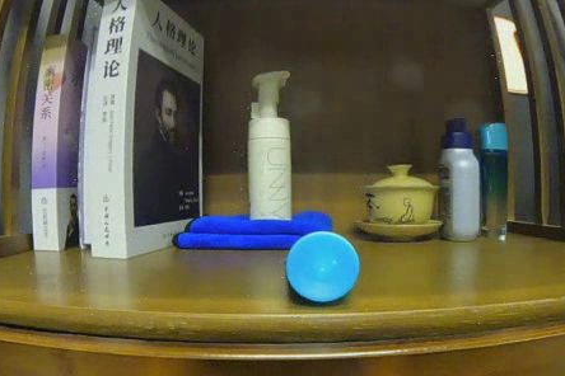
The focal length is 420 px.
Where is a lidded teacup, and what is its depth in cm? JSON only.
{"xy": [402, 197], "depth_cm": 39.2}
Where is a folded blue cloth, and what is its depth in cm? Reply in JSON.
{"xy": [248, 226], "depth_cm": 36.7}
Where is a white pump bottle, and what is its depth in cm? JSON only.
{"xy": [270, 146], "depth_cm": 40.8}
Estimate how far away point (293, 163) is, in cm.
52.5
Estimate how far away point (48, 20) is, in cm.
34.0
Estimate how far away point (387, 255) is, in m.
0.313
